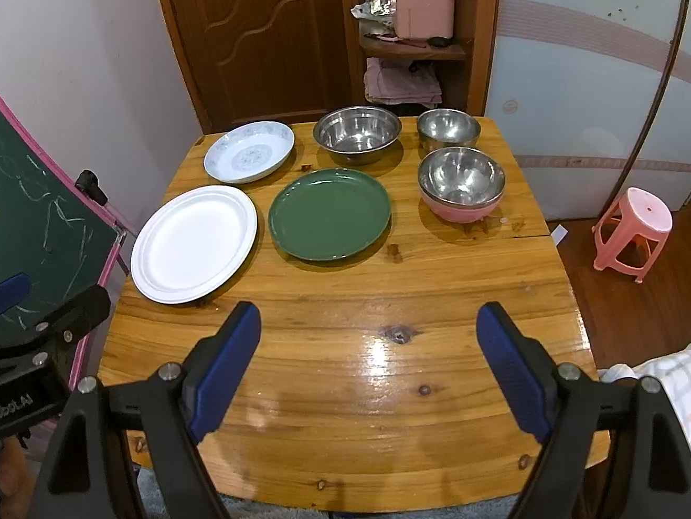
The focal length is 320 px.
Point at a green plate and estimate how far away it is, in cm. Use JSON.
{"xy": [328, 215], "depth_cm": 46.7}
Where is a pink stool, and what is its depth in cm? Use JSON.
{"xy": [642, 213], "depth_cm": 89.1}
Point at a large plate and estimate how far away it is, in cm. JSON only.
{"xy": [193, 244], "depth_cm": 45.0}
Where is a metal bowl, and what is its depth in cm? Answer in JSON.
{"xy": [441, 127], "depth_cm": 54.7}
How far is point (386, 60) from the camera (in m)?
1.25
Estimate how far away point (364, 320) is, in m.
0.36
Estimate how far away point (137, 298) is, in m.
0.39
